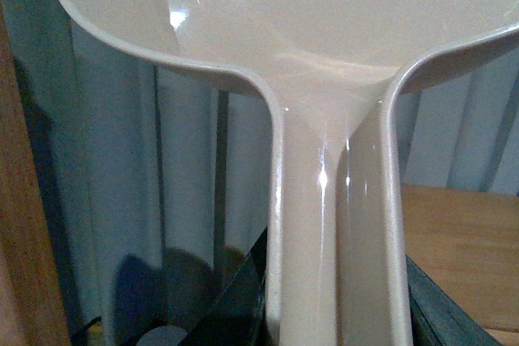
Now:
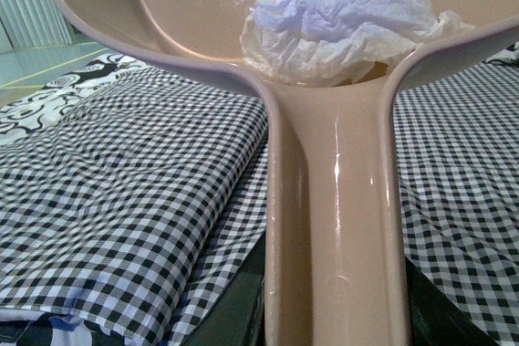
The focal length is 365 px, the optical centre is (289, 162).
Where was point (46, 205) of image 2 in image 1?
out of view
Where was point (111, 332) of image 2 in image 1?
out of view
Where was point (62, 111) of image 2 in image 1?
out of view
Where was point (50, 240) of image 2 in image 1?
out of view
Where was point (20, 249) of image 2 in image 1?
out of view
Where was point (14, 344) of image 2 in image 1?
out of view
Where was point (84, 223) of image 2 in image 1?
out of view
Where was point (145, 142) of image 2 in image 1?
out of view
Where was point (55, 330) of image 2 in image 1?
out of view
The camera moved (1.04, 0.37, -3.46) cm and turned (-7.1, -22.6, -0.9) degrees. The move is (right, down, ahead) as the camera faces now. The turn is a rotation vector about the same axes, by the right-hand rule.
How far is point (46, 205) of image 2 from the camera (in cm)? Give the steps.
Match in image 1: out of view, so can't triangulate
Depth by eye ≈ 51.3 cm
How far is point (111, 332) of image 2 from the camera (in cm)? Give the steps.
Match in image 1: out of view, so can't triangulate
Depth by eye ≈ 35.4 cm
